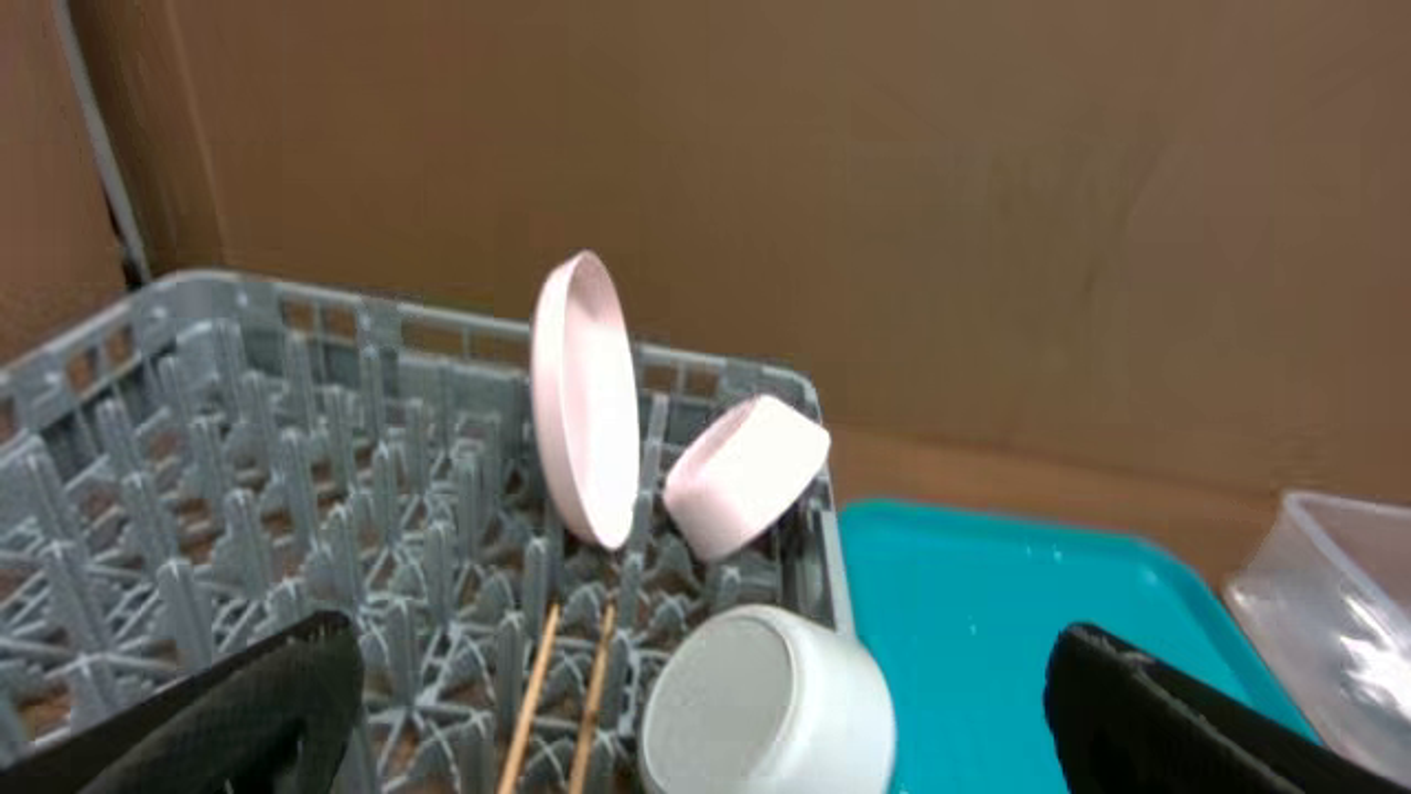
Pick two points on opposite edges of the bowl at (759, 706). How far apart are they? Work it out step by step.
Real size ≈ 10.7 cm
Edge pixels: (651, 699), (889, 699)
Size in the image = 889 − 651 = 238 px
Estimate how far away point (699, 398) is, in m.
0.580
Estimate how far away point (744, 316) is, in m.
0.654
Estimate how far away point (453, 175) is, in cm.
61.1
